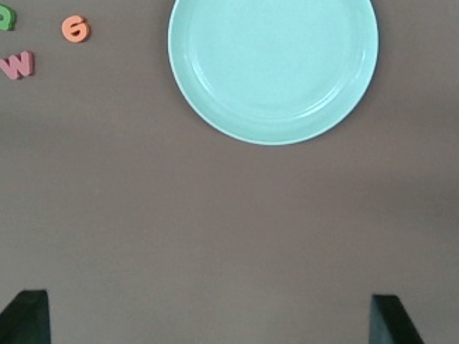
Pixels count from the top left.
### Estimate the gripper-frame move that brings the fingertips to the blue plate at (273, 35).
Right by 0.036 meters; up by 0.086 meters; forward by 0.384 meters.

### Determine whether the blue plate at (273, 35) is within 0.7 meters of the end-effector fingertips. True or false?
True.

